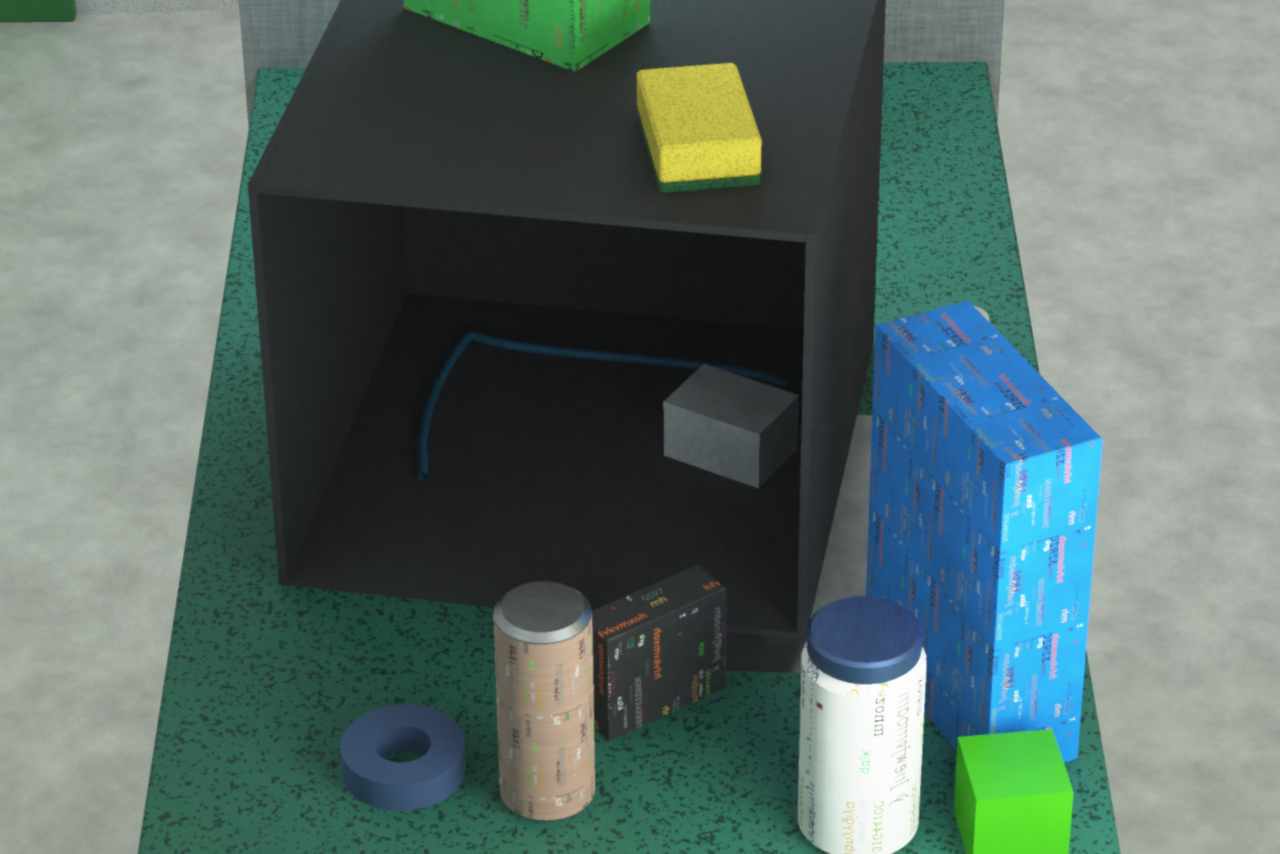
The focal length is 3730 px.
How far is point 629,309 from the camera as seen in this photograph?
97.38 inches

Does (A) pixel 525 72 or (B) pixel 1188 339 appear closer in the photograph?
(A) pixel 525 72

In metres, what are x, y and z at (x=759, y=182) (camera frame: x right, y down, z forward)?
(0.067, -0.136, 2.077)

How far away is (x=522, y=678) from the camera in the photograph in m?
2.008

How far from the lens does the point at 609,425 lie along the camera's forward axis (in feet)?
7.778

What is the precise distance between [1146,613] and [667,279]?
1.320 m

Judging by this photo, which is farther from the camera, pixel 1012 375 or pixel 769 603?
pixel 769 603

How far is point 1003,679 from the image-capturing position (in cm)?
204.7

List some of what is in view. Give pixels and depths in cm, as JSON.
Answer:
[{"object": "sponge", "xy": [698, 128], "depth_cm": 207.1}]

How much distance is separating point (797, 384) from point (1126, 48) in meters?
2.261

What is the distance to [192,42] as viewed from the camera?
459.6cm

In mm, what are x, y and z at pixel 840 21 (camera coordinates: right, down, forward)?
(120, -243, 2231)

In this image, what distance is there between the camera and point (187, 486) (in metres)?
3.835

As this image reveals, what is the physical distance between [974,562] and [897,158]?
67.5 cm

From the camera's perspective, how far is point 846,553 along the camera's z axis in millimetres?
2267

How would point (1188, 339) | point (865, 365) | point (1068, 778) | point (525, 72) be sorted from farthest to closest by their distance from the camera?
point (1188, 339) > point (865, 365) > point (525, 72) > point (1068, 778)

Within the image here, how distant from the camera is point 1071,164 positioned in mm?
4346

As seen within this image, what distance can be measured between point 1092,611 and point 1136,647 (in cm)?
6.8
